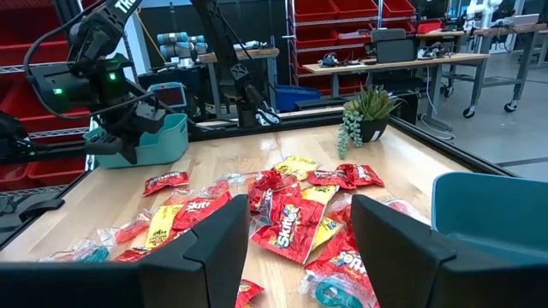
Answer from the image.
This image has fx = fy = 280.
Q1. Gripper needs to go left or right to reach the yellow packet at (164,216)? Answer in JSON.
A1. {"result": "left"}

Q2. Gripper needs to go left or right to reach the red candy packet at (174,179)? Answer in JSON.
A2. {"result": "left"}

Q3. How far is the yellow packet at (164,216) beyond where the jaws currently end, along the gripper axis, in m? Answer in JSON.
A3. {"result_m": 0.237}

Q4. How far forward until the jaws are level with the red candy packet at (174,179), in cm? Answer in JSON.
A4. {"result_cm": 36.6}

